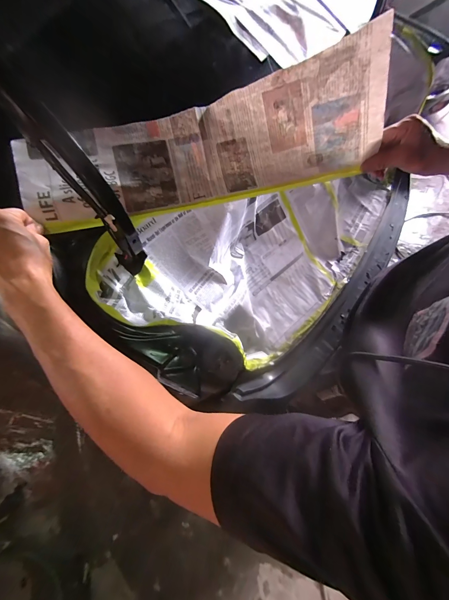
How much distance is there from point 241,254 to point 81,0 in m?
0.532

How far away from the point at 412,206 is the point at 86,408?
7.002ft

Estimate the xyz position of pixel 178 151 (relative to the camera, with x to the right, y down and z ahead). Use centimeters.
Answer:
(-7.9, -25.4, 41.3)

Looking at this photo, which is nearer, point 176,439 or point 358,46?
point 176,439

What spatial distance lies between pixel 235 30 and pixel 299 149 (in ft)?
1.048

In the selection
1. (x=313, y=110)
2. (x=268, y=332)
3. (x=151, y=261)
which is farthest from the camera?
(x=268, y=332)

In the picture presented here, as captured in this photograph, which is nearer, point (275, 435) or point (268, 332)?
point (275, 435)

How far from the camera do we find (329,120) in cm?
38.2

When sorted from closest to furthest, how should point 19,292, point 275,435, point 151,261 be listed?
point 275,435, point 19,292, point 151,261

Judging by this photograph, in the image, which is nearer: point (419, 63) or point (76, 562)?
point (419, 63)

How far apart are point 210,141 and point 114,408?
418mm

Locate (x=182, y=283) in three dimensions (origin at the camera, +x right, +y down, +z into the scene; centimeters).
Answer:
(-8.7, -3.7, 51.7)

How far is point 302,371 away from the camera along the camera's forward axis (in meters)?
0.695

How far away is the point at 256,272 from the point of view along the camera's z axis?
0.710 metres

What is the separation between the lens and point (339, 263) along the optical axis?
793 millimetres

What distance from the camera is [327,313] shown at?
2.488 feet

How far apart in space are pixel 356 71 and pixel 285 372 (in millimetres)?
616

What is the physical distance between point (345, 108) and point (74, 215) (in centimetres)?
44.5

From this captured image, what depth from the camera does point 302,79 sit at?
35.5 cm

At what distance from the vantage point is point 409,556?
129mm

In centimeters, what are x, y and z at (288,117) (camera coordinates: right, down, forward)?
(10.4, -30.0, 39.3)

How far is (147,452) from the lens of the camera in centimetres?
21.7

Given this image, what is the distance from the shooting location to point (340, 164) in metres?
0.419
